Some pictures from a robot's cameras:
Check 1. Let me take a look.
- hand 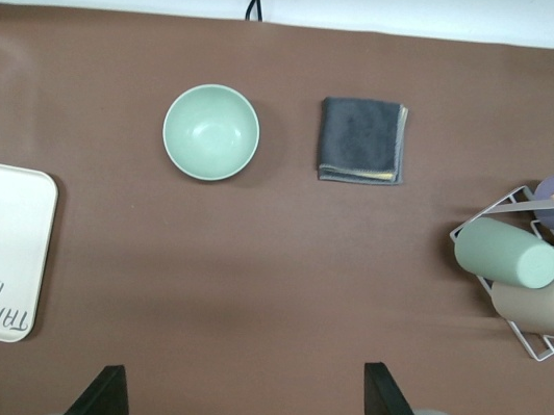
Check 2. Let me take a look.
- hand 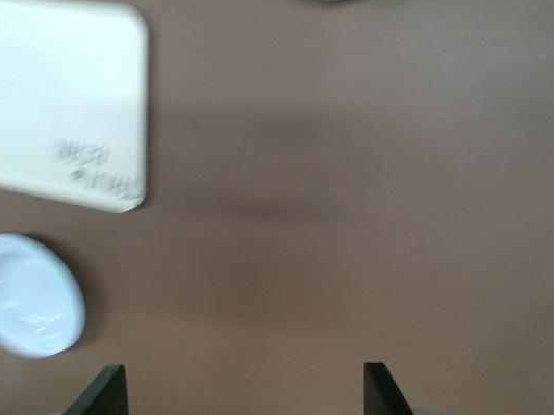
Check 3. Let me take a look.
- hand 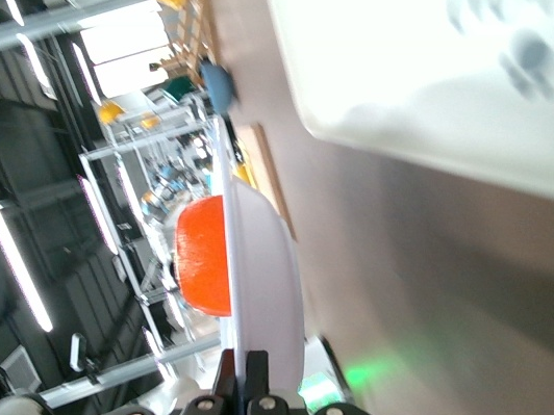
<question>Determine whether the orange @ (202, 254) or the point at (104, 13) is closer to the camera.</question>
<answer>The orange @ (202, 254).</answer>
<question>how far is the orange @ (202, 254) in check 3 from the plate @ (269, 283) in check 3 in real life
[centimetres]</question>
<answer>6.0 centimeters.</answer>
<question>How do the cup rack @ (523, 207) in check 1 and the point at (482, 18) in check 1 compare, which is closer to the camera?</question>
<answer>The cup rack @ (523, 207) in check 1.</answer>
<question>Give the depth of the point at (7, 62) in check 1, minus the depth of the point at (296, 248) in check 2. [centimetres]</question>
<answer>8.9 centimeters.</answer>
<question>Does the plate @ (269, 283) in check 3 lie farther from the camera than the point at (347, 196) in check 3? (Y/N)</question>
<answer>N.</answer>
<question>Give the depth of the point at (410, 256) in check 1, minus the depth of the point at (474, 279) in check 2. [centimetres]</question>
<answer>9.9 centimeters.</answer>
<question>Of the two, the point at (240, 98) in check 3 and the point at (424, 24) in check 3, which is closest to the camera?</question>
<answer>The point at (424, 24) in check 3.</answer>
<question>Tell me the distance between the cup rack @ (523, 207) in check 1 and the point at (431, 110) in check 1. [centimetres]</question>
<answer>19.4 centimeters.</answer>
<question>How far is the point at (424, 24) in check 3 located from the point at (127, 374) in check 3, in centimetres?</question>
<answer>158.0 centimeters.</answer>
